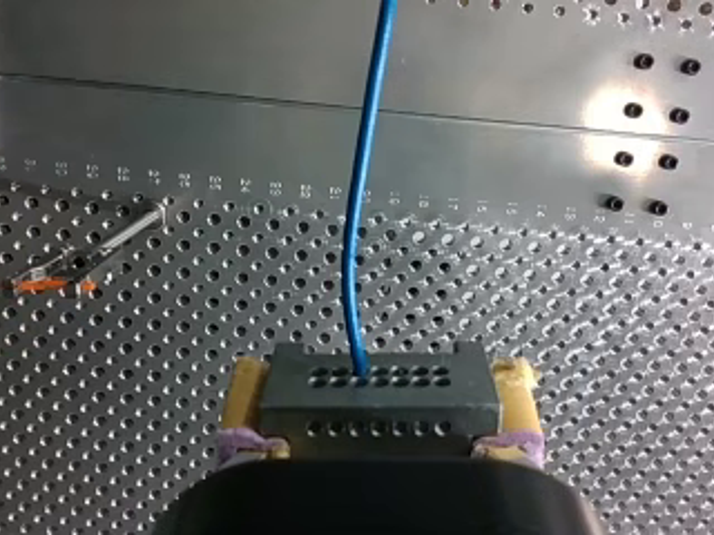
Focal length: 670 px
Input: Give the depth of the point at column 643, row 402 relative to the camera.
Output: about 19.6 inches
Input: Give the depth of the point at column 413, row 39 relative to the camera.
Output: about 16.8 inches
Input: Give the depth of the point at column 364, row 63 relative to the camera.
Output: about 16.9 inches
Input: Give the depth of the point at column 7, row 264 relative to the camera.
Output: about 18.6 inches
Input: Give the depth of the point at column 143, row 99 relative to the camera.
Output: about 17.3 inches
